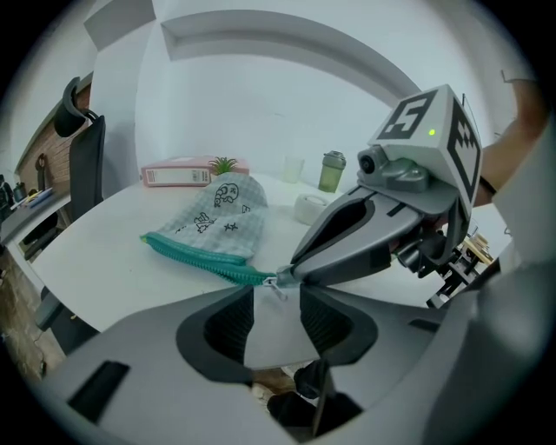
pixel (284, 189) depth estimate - 42.5 cm
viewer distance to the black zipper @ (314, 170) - not in this picture
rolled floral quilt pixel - not in the image
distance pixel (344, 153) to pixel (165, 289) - 84.3 cm
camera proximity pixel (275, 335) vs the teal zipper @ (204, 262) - pixel (275, 335)
